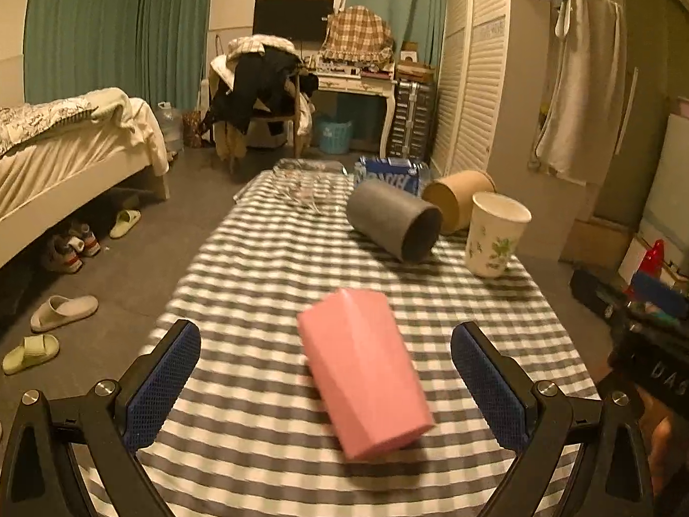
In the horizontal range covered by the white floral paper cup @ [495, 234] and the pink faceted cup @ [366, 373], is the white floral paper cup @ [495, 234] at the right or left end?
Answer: right
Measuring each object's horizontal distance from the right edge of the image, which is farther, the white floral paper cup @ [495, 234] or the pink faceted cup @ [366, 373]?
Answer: the pink faceted cup
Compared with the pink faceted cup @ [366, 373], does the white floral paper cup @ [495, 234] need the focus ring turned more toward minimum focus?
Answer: no
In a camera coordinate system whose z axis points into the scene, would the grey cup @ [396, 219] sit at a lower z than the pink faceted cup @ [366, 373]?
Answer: no
